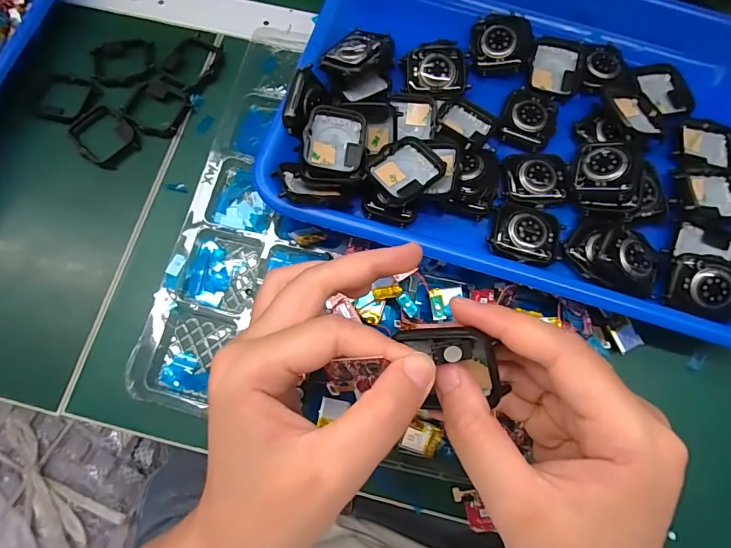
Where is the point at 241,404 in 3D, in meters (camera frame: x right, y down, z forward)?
(-0.044, 0.045, 0.152)

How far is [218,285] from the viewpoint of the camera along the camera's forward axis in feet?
0.910

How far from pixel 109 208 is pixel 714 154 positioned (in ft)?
1.374

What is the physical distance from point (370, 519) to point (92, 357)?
272 mm

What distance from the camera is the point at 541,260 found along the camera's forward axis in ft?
0.881

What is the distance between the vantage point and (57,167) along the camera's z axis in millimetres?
287

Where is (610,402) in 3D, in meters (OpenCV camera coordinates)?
(0.080, 0.042, 0.146)

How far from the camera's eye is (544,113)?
11.45 inches

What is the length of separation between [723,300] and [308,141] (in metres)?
0.264

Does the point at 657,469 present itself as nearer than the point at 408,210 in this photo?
Yes

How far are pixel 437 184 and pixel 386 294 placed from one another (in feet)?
0.245

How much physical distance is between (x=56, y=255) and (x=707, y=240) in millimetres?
427

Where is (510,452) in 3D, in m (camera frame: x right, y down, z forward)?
(0.051, 0.063, 0.158)

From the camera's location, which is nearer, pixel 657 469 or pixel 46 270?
pixel 657 469

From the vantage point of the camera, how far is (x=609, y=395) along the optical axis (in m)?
0.146

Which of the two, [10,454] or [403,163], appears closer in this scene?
[403,163]

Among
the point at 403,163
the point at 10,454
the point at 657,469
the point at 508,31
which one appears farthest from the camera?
the point at 10,454

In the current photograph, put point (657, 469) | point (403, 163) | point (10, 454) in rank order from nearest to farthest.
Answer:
point (657, 469) → point (403, 163) → point (10, 454)

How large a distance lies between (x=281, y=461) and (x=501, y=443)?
0.078m

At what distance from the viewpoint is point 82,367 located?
0.882ft

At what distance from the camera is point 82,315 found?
270mm

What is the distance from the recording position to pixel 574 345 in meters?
0.150

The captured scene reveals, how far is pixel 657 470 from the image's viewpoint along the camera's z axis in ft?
0.467
